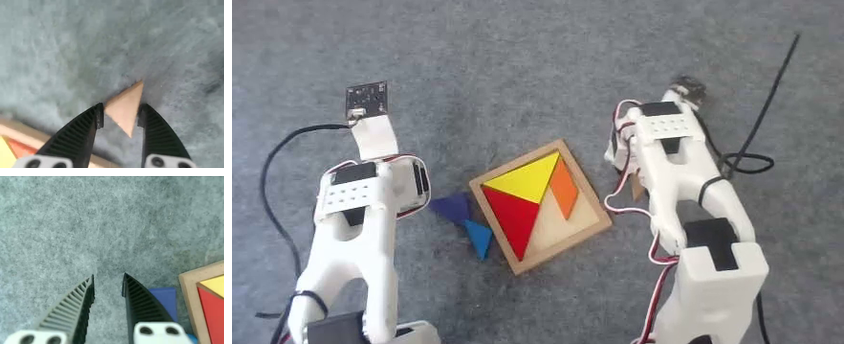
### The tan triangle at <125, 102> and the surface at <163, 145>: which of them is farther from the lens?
I'd go with the tan triangle at <125, 102>.

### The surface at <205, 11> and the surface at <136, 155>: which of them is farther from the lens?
I'd go with the surface at <136, 155>.

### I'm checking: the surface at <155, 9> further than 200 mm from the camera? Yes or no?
No.

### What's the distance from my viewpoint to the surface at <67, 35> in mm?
Estimated at 105 mm.

